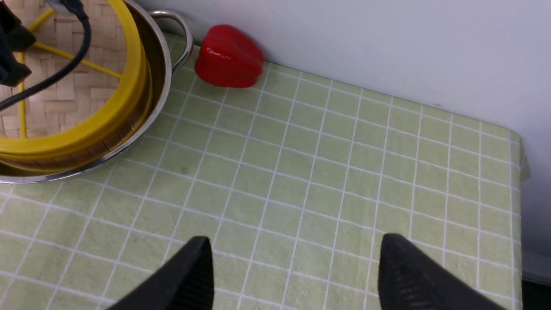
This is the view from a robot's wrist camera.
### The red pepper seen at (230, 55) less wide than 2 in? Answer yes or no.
no

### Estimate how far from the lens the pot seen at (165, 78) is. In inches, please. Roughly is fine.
18 in

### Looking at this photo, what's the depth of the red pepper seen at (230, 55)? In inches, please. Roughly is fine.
20 in

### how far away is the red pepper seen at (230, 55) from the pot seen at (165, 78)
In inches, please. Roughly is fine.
4 in

